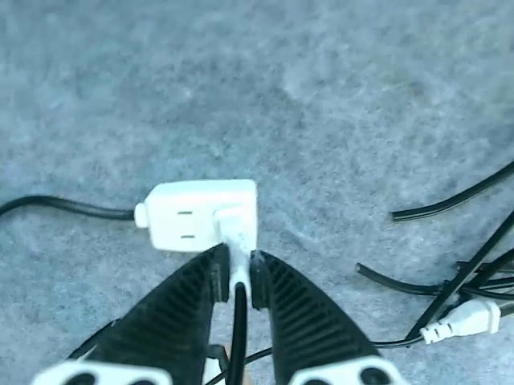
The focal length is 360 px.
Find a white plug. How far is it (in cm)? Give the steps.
Location: (477, 316)
Edge pixels: (457, 306), (462, 335)
Apparent span = √((462 - 457)² + (335 - 306)²) = 29 px
Actual span ≈ 1.6 cm
Depth = focal length × actual span / apparent span = 360 × 1.6 / 29 = 19.9 cm
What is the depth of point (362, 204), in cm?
18.0
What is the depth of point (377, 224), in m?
0.184
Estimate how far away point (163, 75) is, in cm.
16.1
